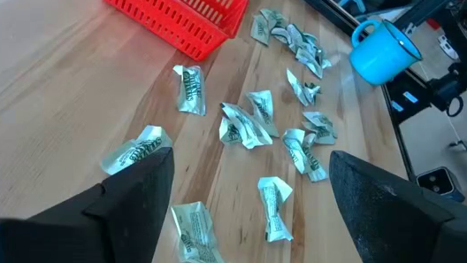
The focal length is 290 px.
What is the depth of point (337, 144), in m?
0.397
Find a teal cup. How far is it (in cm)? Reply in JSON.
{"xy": [386, 53], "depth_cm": 56.0}
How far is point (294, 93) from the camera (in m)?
0.411
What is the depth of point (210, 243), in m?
0.214
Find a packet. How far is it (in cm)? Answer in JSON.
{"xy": [191, 104], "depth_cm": 28.3}
